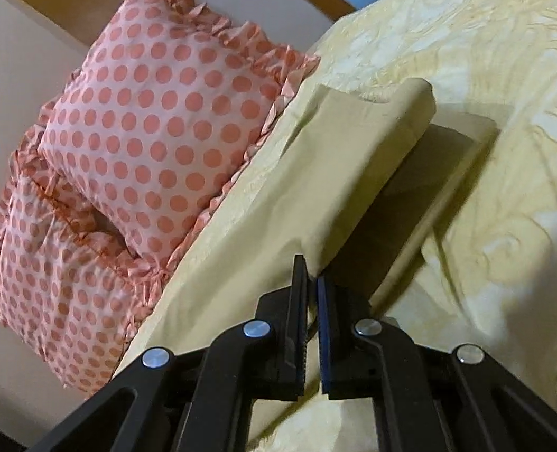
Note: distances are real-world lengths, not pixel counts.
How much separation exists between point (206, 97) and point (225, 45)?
0.105 metres

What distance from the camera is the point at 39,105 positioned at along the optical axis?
1.803ft

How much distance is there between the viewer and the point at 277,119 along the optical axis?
1.432ft

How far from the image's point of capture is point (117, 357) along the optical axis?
0.569 meters

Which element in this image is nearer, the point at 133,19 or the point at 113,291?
the point at 133,19

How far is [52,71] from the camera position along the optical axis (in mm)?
533

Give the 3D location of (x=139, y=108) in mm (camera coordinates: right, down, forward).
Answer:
(-218, -172, 444)

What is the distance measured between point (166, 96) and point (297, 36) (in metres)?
0.355

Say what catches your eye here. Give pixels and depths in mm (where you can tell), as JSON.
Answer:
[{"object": "pillows", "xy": [144, 134], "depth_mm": 449}, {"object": "pant-leg fabric", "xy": [355, 156]}]

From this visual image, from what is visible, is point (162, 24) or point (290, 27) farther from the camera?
point (290, 27)

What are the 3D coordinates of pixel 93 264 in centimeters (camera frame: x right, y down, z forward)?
(-36.2, 8.6, 56.1)

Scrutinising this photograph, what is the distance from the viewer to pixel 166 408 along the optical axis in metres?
0.062

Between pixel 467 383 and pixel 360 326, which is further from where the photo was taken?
pixel 360 326

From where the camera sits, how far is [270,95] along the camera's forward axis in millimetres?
450

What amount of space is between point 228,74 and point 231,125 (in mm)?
78

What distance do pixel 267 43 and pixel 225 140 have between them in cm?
19.4

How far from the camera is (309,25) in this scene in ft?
2.023

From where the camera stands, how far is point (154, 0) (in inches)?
17.81
